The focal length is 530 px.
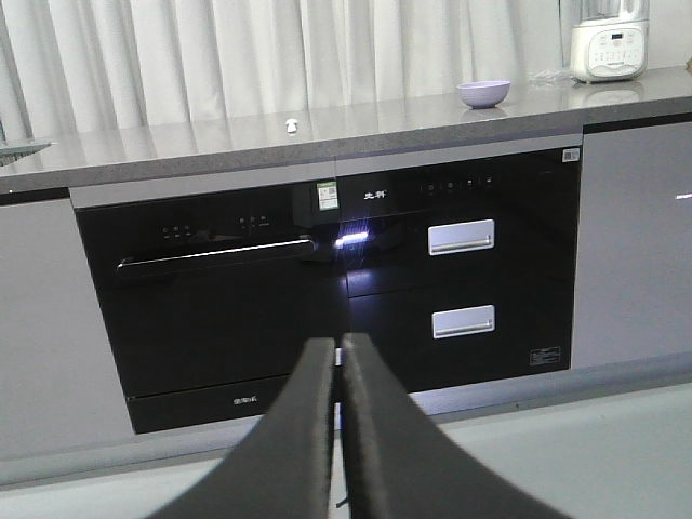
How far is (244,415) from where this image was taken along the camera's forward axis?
142.1 cm

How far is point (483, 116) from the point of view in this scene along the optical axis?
127.4cm

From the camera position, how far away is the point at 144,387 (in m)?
1.347

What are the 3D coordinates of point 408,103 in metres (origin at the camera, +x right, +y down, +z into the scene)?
(0.230, -0.415, 1.657)

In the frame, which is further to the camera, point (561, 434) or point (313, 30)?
point (313, 30)

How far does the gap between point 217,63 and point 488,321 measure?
1142 millimetres

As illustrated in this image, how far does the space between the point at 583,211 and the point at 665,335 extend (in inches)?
18.69

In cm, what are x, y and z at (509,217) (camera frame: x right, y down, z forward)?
(43.1, -4.9, 131.7)

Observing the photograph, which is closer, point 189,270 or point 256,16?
point 189,270

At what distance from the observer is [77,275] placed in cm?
122.8

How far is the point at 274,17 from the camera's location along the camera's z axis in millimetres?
1666

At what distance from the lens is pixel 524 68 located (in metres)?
1.833

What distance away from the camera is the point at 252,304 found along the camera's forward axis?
1.310m

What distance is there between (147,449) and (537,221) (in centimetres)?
116.3

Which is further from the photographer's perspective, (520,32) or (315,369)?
(520,32)

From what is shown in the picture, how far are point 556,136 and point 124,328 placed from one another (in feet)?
3.643

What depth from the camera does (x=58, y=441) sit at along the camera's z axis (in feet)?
4.503
